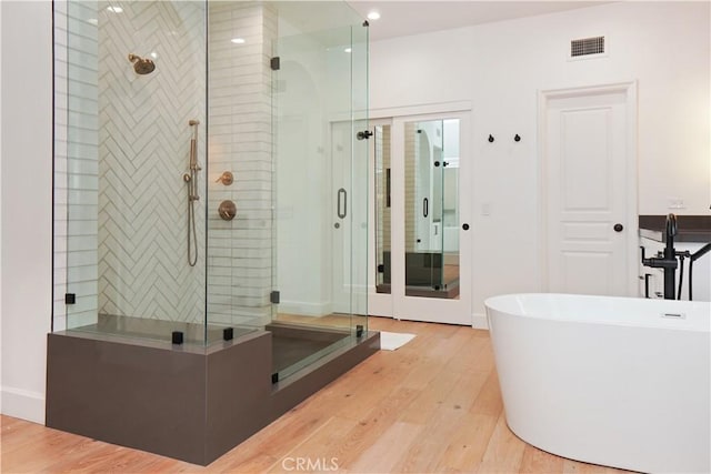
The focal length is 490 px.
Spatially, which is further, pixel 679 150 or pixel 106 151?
pixel 679 150

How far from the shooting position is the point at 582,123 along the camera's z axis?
13.6ft

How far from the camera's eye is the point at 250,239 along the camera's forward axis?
2961 mm

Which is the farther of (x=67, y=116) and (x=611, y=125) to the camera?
(x=611, y=125)

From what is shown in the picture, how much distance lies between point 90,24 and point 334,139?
5.13 feet

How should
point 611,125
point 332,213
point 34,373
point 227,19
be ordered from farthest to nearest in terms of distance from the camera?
1. point 611,125
2. point 332,213
3. point 227,19
4. point 34,373

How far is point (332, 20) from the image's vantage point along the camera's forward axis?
338cm

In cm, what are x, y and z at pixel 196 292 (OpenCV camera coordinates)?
(-75, 26, 231)

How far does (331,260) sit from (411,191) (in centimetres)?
161

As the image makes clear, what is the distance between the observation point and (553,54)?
13.6 ft

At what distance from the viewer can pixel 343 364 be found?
3084mm

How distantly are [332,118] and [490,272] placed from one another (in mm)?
2024

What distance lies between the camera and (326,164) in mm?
3346

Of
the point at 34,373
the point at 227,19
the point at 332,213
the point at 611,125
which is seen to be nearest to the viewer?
the point at 34,373

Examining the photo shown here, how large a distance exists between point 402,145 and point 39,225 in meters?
3.21

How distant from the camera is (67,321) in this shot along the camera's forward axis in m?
2.32

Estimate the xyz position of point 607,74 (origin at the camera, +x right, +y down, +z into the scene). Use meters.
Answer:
(2.02, -1.30, 3.98)

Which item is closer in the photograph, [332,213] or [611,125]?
[332,213]

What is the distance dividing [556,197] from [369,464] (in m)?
3.07

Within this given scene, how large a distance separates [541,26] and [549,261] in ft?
6.54

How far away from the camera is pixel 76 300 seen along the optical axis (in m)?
2.35

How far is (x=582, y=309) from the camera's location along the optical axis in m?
2.70

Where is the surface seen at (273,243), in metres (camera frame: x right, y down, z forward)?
(-0.49, 0.04, 2.99)
